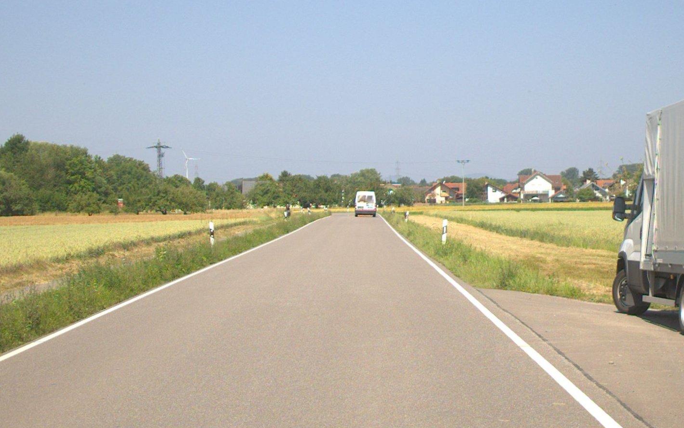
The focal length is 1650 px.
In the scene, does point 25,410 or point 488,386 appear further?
point 488,386

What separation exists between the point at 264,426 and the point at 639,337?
841 cm

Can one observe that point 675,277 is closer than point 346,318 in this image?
No

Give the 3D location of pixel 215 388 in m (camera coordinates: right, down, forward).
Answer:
(-1.01, 1.39, 13.23)

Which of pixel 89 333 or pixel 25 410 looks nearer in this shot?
pixel 25 410

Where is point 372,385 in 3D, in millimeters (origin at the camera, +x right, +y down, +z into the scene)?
(245, 1372, 13317)

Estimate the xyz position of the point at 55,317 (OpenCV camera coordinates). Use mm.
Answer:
(-3623, 1297, 20970)

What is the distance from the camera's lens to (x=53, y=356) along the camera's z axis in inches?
663

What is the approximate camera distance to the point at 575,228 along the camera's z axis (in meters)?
73.9

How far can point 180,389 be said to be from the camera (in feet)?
43.7

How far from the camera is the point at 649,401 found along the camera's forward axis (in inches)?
488

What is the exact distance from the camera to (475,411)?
11779 millimetres

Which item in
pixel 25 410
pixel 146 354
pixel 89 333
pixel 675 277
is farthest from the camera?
pixel 675 277

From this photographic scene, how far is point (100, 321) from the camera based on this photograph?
21643 millimetres

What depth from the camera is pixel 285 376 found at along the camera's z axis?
14.0m

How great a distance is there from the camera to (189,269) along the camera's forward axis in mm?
34979

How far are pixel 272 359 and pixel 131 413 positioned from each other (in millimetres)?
3622

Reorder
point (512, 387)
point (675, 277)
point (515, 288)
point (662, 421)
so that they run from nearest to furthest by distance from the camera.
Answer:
point (662, 421) < point (512, 387) < point (675, 277) < point (515, 288)

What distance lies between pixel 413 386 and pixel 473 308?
9.71 metres

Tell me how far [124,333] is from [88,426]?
8286 millimetres

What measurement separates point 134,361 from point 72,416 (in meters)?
3.98

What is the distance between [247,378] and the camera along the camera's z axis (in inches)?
551

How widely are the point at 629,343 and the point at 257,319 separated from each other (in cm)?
501
